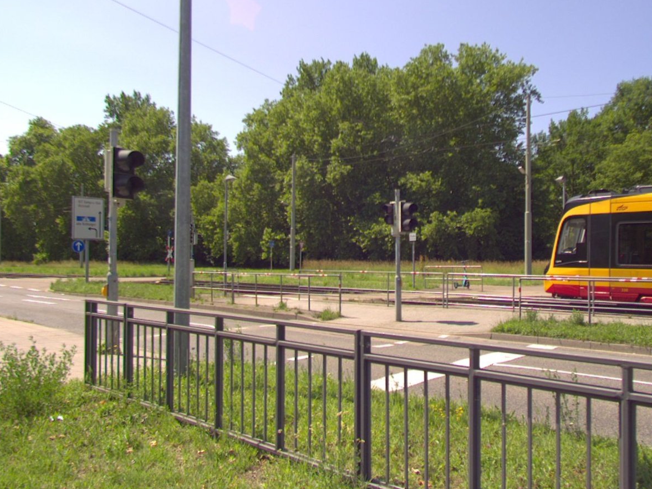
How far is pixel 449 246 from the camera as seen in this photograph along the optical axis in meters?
50.7

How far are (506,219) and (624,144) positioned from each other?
17.3 m

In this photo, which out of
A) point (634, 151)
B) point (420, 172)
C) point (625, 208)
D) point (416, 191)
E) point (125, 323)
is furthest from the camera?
point (420, 172)

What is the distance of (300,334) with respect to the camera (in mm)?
11982

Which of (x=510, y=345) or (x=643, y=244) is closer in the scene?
(x=510, y=345)

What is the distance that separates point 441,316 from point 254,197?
4917cm

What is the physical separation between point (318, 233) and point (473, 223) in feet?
50.0

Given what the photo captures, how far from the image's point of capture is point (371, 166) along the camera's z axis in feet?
187

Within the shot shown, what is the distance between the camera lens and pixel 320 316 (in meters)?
15.1

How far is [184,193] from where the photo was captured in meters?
5.99

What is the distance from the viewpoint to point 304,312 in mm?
15944

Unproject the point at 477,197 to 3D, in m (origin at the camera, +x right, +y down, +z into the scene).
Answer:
(14.43, -4.36, 51.71)

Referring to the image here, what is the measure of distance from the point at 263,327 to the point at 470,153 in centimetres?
4676

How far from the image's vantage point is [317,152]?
59.0 m

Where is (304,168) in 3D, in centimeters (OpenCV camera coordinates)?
(-209, -744, 5570)

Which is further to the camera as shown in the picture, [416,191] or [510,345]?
[416,191]

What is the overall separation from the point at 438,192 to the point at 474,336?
138 feet

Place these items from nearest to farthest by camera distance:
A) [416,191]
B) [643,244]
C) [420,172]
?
1. [643,244]
2. [416,191]
3. [420,172]

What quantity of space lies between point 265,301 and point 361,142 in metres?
38.8

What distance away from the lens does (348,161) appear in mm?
56506

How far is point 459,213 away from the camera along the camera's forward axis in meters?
53.3

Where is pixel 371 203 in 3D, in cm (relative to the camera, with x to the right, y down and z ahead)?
(459, -391, 5464)

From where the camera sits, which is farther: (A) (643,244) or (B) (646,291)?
(A) (643,244)
